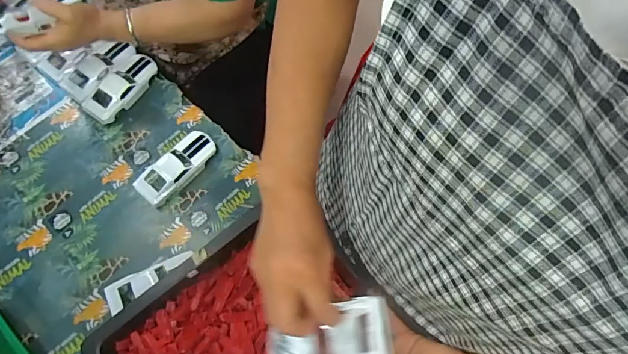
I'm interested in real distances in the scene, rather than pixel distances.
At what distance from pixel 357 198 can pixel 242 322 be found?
0.27m

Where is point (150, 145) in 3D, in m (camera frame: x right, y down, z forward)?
(-0.257, -0.049, 0.661)

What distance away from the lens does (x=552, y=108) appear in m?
0.16

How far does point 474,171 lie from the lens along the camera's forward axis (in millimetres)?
183

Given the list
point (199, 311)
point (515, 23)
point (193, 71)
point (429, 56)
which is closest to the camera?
point (515, 23)

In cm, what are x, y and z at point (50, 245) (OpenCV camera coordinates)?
(-37.7, 9.9, 60.3)

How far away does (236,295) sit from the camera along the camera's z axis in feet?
1.80

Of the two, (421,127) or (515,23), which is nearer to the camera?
(515,23)

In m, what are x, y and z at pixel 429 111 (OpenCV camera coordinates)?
(0.051, -0.029, 0.187)

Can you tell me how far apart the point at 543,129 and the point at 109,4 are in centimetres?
94.2

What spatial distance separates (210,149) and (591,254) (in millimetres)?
556

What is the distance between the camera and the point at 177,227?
0.62 meters

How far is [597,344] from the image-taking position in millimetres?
185

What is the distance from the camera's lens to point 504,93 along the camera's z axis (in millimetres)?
164

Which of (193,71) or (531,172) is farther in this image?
(193,71)

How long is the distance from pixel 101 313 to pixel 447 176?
0.55 m

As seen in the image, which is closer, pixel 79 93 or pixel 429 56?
pixel 429 56

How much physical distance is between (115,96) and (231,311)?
382 mm

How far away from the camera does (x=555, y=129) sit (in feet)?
0.52

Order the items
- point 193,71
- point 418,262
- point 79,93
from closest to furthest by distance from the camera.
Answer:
1. point 418,262
2. point 79,93
3. point 193,71

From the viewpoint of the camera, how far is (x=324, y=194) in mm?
509

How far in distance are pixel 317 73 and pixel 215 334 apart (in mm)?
349

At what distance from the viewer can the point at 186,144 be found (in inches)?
25.40
